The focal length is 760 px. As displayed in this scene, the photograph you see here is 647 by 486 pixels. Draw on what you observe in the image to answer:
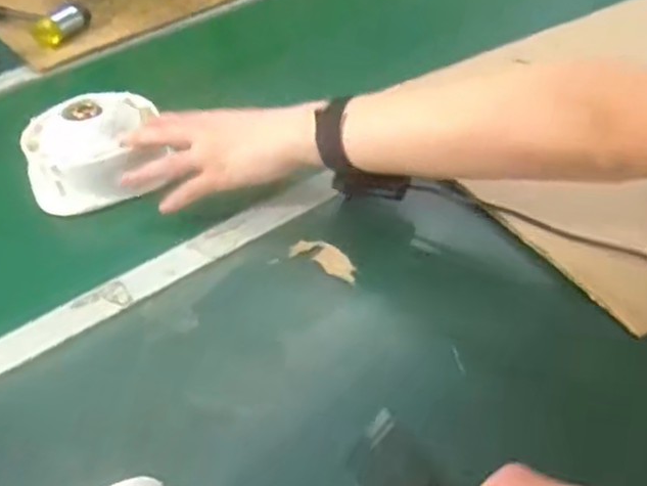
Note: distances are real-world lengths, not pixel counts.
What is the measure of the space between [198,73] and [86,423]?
18.95 inches

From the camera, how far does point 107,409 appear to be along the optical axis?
1.802 ft

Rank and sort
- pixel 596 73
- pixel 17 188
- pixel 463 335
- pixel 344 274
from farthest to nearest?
pixel 17 188
pixel 344 274
pixel 463 335
pixel 596 73

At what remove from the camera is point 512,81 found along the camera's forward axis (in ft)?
1.764

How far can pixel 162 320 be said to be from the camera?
59.6cm

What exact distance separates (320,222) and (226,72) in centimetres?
32.8

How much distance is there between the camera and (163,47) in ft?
2.986

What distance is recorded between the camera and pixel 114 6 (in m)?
1.069

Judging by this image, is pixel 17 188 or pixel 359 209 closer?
pixel 359 209

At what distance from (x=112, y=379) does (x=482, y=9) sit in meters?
1.006

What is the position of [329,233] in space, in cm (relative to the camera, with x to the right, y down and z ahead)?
(0.6, -0.8, 66.8)

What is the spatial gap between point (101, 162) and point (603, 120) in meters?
0.456

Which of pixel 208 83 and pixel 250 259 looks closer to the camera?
pixel 250 259

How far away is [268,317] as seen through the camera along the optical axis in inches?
23.38

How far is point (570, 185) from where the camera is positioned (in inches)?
26.08

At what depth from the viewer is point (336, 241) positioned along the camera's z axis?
25.97 inches

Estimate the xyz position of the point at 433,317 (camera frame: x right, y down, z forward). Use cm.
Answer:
(8.4, 5.7, 57.7)

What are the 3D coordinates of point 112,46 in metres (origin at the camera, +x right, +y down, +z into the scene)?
(-0.259, -0.243, 0.952)

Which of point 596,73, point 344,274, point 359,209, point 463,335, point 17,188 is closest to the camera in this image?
point 596,73

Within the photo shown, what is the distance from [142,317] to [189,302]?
0.122ft

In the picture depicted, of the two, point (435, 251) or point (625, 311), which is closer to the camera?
point (625, 311)

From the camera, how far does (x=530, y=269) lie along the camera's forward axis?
60.6 cm

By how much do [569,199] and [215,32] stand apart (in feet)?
1.578
